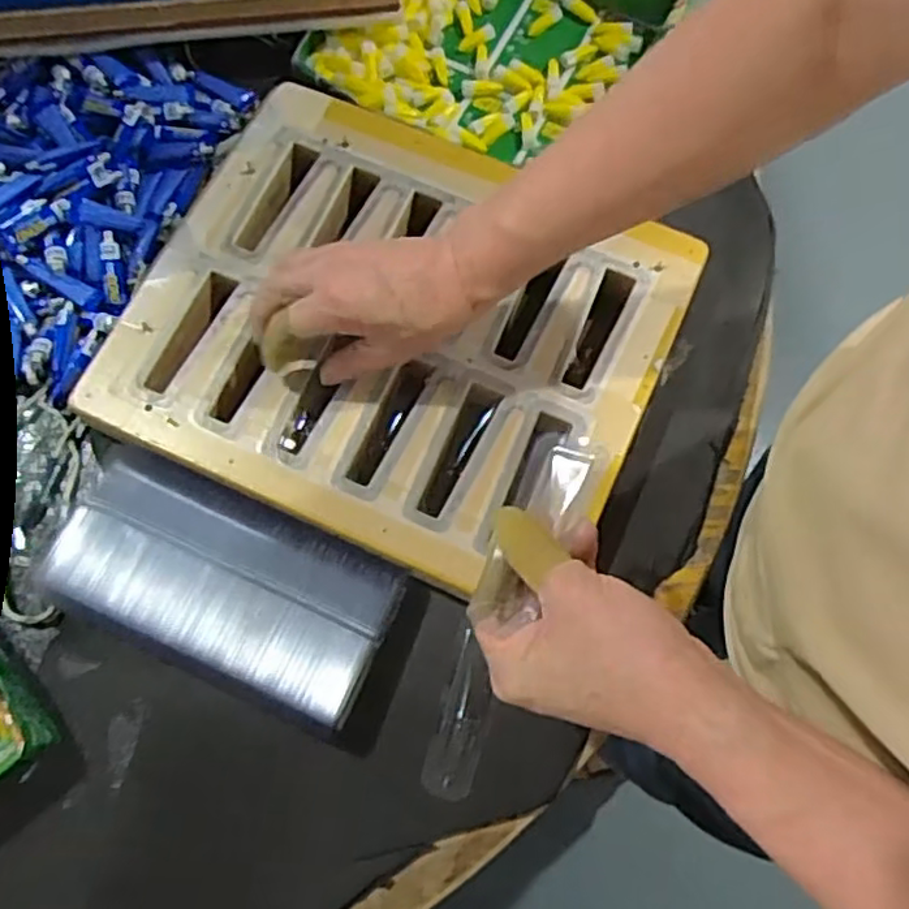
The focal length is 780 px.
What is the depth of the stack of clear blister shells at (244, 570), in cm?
48.7
